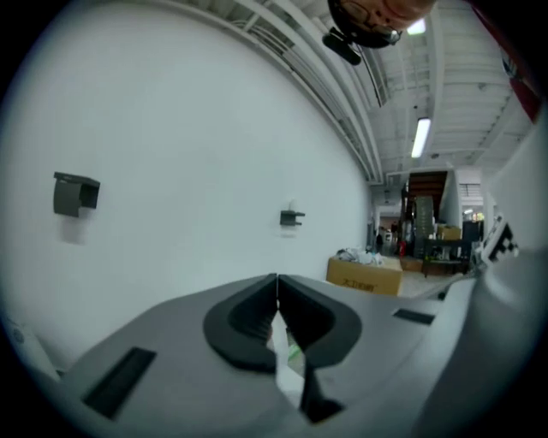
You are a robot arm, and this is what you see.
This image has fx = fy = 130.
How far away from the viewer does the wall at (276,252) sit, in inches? Its depth is about 33.2 inches.
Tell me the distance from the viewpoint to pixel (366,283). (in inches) About 45.9 inches from the camera.
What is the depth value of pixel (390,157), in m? Close to 1.822 meters.
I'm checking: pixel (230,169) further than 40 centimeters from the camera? yes
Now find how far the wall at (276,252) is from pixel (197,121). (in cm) Looks like 86.7 centimeters.
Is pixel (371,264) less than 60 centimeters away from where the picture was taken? no
